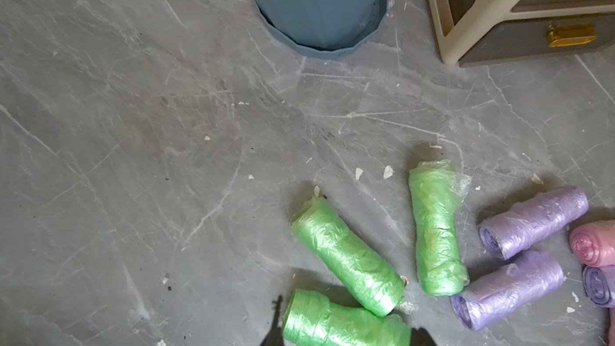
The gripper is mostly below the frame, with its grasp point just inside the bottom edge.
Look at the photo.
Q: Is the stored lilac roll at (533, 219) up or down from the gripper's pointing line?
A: down
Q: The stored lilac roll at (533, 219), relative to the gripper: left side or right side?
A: right
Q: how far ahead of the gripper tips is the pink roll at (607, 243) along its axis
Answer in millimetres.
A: approximately 162 millimetres
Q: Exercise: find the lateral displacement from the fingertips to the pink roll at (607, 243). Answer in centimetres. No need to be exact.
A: right 25 centimetres
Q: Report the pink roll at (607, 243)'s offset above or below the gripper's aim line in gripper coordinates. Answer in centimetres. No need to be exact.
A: down 9 centimetres
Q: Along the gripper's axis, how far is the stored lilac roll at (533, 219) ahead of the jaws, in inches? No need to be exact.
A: approximately 6 inches
